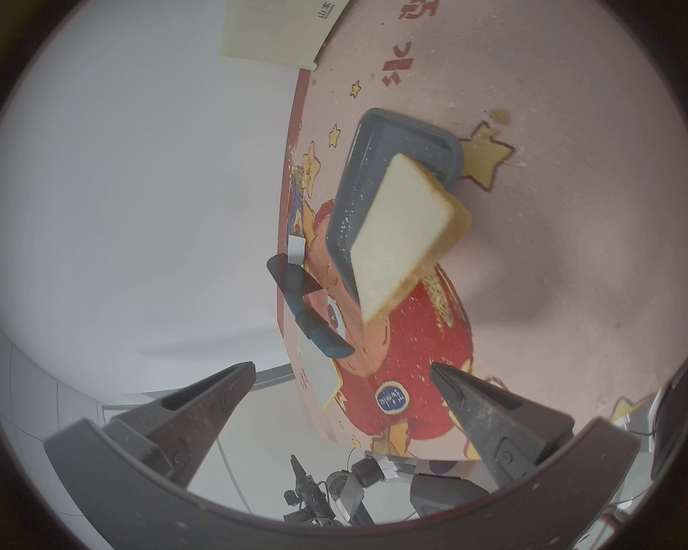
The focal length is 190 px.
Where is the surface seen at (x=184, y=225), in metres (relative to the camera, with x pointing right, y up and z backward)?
(-0.424, 0.129, -0.394)

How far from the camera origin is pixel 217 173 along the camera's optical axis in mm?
357

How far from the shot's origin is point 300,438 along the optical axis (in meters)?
0.615

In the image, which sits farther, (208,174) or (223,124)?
(208,174)

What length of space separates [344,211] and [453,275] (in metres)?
0.120

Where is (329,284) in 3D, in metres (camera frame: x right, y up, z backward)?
(-0.018, -0.014, -0.246)

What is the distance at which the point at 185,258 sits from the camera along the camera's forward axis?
45.8cm

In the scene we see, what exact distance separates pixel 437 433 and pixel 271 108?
587 mm

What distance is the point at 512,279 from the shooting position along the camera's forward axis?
0.239 ft

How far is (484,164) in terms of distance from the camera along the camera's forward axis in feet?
0.238

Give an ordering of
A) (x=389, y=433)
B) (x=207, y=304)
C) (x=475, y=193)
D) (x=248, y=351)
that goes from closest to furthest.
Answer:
(x=475, y=193) → (x=389, y=433) → (x=207, y=304) → (x=248, y=351)

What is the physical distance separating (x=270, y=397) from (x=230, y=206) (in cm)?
74.9

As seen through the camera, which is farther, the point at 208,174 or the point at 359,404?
the point at 208,174

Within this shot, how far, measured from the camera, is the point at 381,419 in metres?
0.186

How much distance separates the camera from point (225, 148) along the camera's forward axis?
32.7 centimetres

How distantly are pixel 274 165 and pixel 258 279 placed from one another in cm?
41.8

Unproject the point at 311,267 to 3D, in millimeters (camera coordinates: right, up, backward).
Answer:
(-52, 11, -297)

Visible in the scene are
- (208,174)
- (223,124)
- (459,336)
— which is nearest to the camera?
(459,336)

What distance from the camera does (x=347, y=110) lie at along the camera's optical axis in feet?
0.492

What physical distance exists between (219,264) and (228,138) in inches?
15.05

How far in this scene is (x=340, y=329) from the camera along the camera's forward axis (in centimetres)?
23.9

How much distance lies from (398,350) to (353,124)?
21.2 centimetres

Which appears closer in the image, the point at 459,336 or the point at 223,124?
the point at 459,336
